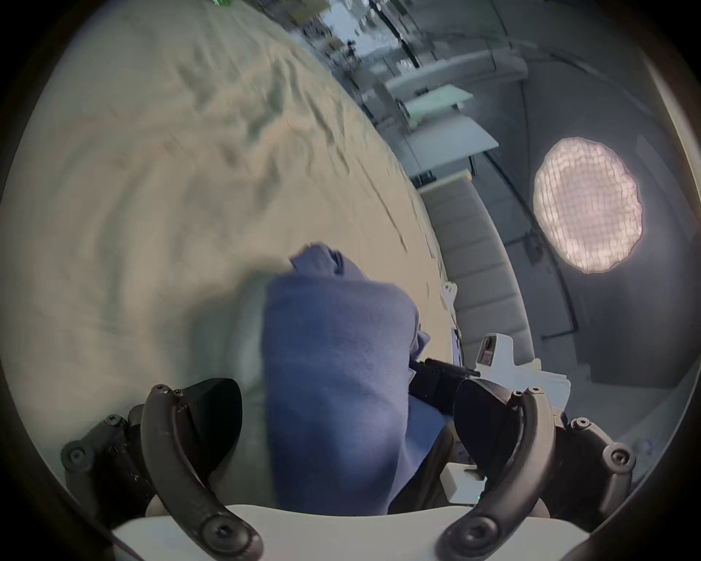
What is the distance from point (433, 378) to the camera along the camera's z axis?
0.656 feet

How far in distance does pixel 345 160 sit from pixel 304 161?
122 millimetres

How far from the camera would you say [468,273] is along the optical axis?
93.1cm

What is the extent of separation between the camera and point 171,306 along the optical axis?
63mm

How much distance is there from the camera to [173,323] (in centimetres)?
6.3

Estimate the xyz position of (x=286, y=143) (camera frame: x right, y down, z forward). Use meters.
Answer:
(-0.062, -0.132, 0.165)

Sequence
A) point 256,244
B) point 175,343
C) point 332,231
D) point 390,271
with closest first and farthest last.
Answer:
point 175,343, point 256,244, point 332,231, point 390,271

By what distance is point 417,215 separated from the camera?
748 millimetres

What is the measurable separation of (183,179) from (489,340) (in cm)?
32.1

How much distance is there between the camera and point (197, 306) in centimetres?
7.4

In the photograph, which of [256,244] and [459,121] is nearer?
[256,244]

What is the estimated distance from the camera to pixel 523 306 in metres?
0.746

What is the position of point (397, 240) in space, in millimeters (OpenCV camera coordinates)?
(88, -77, 385)

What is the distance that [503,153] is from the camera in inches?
237.05

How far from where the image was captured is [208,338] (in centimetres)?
7.4

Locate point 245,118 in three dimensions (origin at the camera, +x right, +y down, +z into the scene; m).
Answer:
(-0.087, -0.134, 0.122)

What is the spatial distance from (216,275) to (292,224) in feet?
0.244

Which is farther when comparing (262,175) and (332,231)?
(332,231)

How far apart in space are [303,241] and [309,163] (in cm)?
10.1

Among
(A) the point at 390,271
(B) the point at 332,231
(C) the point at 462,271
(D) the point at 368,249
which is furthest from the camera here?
(C) the point at 462,271

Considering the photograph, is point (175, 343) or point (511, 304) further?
point (511, 304)

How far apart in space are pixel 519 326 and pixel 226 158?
1.087m

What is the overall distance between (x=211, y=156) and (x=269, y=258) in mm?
76
